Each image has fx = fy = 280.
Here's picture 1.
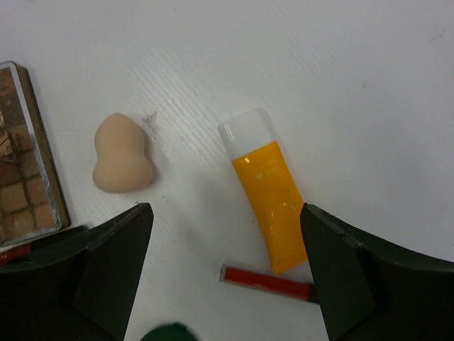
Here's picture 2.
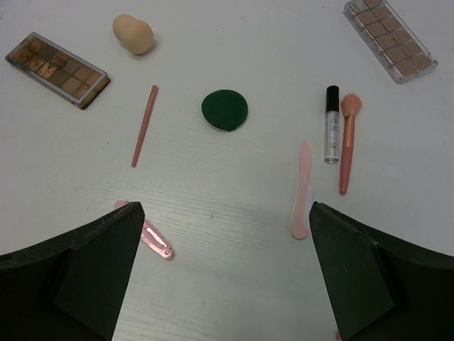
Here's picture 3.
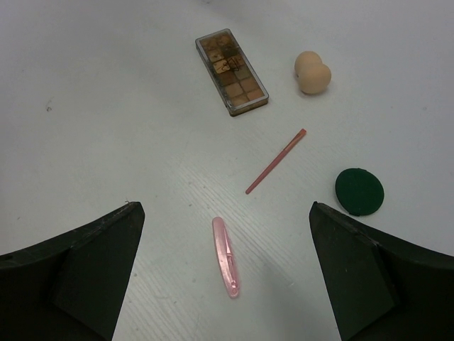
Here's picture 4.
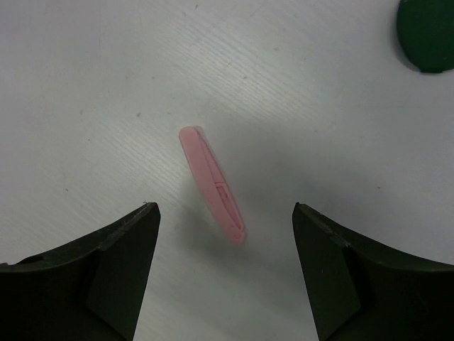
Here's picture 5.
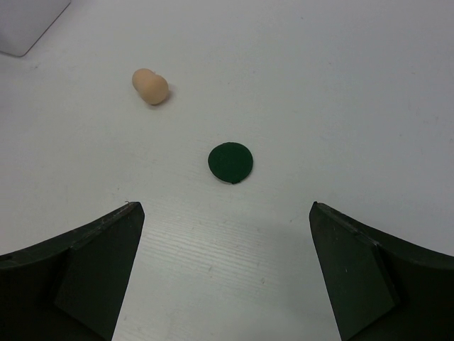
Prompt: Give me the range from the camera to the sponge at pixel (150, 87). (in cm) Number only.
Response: 34.8

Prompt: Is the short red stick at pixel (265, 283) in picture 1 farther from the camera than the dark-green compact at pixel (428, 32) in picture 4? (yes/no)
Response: Yes

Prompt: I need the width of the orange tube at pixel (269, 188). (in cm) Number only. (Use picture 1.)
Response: 3.5

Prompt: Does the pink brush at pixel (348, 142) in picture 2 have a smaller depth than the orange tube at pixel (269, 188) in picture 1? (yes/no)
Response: No

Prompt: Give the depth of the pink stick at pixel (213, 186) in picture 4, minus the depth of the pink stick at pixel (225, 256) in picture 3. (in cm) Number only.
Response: -10.4

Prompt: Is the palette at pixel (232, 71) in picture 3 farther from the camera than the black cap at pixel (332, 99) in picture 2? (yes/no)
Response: Yes

